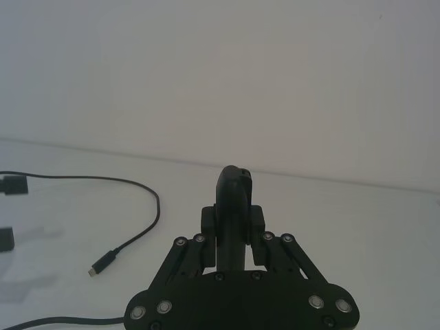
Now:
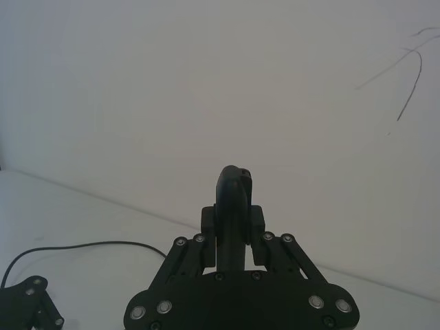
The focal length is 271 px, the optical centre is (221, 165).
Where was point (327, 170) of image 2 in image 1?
[316, 70]
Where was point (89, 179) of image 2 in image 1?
[58, 128]
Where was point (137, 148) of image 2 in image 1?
[105, 80]
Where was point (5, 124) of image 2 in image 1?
out of view
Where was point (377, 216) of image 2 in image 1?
[372, 114]
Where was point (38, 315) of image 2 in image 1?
moved
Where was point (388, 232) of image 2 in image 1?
[384, 129]
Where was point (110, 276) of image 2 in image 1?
[97, 210]
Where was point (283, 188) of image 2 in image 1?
[271, 99]
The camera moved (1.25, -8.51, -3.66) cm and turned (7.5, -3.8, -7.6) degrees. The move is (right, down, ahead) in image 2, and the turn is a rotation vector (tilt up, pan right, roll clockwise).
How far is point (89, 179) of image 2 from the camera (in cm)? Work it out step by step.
In image 1: (58, 128)
Lens distortion: small
With the camera's turn undone = (58, 128) rotated by (-7.5, 3.8, 7.6) degrees = (87, 145)
Disparity in y = 145 − 179 = -34 px
Pixels from centre = 145 − 165 = -20 px
Depth = (focal length × move down − pixels from centre × move ahead) ÷ disparity = (271 × (-8.51) − (-20) × (-3.66)) ÷ (-34) = (-2306.21 − 73.2) ÷ (-34) = -2379.41 ÷ (-34) = 70.0 cm
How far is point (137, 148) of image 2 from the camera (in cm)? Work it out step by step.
In image 1: (105, 80)
Lens distortion: small
With the camera's turn undone = (105, 80) rotated by (-7.5, 3.8, 7.6) degrees = (138, 107)
Disparity in y = 107 − 148 = -41 px
Pixels from centre = 107 − 165 = -58 px
Depth = (focal length × move down − pixels from centre × move ahead) ÷ disparity = (271 × (-8.51) − (-58) × (-3.66)) ÷ (-41) = (-2306.21 − 212.28) ÷ (-41) = -2518.49 ÷ (-41) = 61.4 cm
